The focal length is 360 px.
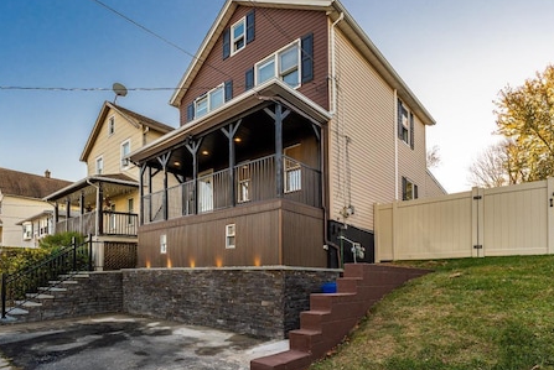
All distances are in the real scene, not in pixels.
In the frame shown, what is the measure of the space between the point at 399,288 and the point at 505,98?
18721 millimetres

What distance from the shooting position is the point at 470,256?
8.38m

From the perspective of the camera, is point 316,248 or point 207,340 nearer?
point 207,340

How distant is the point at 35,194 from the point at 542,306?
37.6 m

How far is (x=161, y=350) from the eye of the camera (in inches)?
256

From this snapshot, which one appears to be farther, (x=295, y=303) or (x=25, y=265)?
(x=25, y=265)

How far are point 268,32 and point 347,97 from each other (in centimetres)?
357

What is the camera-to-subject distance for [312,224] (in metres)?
8.65

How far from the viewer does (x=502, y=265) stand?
689 centimetres

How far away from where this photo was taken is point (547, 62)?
1917 centimetres

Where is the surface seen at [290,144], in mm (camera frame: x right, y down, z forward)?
(394, -1195, 10482)

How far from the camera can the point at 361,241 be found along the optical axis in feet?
33.1

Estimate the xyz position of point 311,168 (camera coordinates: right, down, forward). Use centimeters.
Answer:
(88, -41, 912)

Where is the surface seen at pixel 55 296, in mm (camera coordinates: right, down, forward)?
(-6658, 3346, 10555)

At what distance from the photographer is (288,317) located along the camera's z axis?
7029 mm

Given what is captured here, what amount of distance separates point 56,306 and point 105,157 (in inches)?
446

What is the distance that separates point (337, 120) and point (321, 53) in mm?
1941

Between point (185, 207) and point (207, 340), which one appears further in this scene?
point (185, 207)

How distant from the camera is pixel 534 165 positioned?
20687 millimetres

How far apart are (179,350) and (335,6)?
925 centimetres

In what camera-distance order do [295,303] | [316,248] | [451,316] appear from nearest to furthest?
1. [451,316]
2. [295,303]
3. [316,248]

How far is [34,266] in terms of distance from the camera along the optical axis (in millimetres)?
11166

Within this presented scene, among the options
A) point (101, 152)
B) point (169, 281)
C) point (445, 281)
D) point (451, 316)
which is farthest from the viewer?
point (101, 152)
